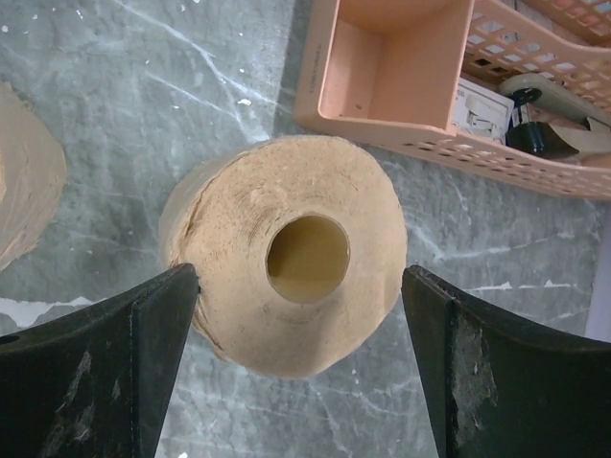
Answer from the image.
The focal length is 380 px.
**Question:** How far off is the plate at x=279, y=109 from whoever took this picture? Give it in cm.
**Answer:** not in frame

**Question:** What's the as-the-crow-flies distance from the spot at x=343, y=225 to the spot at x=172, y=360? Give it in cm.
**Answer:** 9.1 centimeters

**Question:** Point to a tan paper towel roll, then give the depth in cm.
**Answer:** x=287, y=258, 19.2 centimeters

